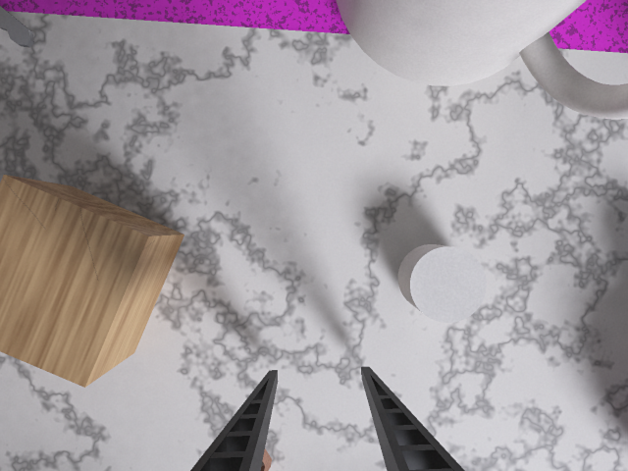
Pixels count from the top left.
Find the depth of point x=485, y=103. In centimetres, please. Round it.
15 centimetres
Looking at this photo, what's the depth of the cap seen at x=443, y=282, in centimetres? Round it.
13 centimetres
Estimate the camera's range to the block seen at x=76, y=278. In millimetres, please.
119 millimetres
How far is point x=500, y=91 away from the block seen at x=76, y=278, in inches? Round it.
7 inches
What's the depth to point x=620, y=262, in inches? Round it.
6 inches
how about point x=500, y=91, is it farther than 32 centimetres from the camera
no
